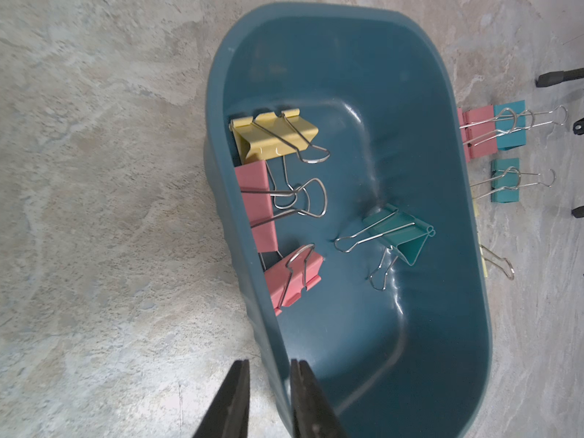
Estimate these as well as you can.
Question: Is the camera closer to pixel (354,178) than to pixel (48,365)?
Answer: no

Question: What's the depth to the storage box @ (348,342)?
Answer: 8.2 inches

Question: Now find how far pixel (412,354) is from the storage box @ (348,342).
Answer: 2.4 inches

